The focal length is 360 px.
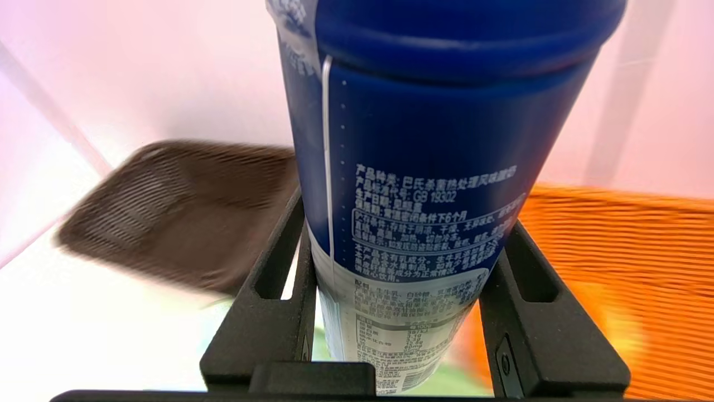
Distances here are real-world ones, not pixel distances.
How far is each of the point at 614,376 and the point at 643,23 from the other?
26.3 centimetres

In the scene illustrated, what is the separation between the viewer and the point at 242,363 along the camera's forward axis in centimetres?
7.0

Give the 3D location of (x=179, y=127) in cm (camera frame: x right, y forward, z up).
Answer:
(-24.9, 49.9, 10.9)

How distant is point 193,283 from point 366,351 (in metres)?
0.284

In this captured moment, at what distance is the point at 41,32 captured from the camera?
0.455 meters

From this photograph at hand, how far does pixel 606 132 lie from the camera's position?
0.283 m

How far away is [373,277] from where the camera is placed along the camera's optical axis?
0.078 m

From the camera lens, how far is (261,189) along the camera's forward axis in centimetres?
50.4

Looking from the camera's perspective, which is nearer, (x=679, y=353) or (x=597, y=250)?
(x=679, y=353)

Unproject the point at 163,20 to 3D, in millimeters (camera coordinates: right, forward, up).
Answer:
(-212, 387, 198)

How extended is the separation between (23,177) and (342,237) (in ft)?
2.372

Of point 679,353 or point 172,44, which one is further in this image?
point 172,44

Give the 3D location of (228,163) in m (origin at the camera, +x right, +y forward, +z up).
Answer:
(-0.181, 0.500, 0.058)

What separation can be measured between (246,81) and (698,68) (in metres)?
0.396

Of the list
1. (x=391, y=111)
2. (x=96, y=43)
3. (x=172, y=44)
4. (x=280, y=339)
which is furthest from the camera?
(x=96, y=43)

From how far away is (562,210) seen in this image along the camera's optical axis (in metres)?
0.332

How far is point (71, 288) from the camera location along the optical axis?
52.0cm

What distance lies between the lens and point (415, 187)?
0.194ft

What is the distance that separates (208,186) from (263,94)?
194 millimetres

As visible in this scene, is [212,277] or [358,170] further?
[212,277]

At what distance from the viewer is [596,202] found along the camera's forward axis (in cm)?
31.4

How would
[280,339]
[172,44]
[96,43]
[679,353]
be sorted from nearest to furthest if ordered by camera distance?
1. [280,339]
2. [679,353]
3. [172,44]
4. [96,43]

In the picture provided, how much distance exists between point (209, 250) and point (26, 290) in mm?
314
